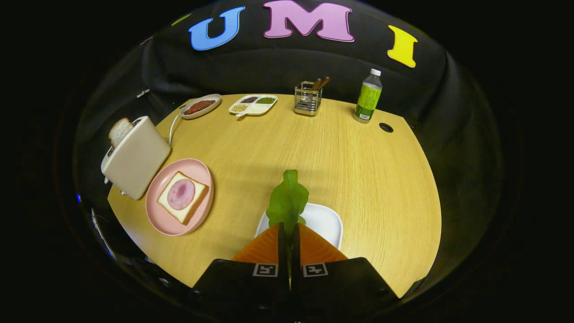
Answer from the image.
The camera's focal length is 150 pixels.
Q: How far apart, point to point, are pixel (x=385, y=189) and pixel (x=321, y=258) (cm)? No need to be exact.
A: approx. 26 cm
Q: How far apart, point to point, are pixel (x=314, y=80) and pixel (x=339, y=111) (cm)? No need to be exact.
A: approx. 21 cm
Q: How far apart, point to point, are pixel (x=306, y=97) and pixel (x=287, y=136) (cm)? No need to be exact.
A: approx. 16 cm
